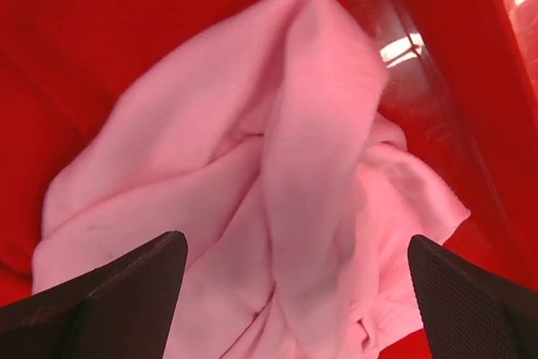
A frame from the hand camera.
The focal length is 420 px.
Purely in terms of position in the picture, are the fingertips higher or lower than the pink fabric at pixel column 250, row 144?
Lower.
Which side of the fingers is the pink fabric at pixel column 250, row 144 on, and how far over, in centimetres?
Left by 2 centimetres.
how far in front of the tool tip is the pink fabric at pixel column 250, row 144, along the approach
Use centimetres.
4 centimetres.
